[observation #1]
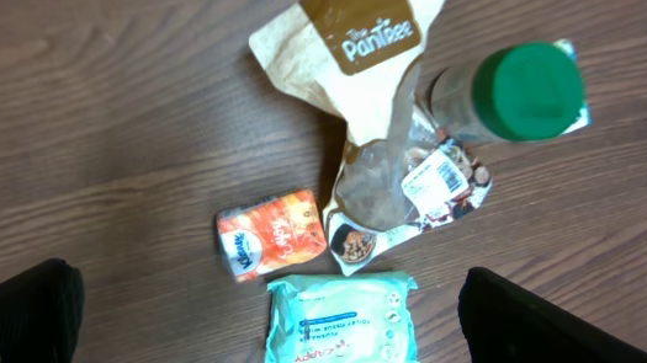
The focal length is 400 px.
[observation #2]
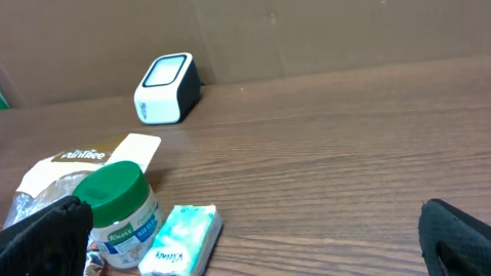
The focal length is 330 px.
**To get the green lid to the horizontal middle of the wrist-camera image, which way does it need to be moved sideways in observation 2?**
right

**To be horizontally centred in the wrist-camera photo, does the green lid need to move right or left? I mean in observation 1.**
left

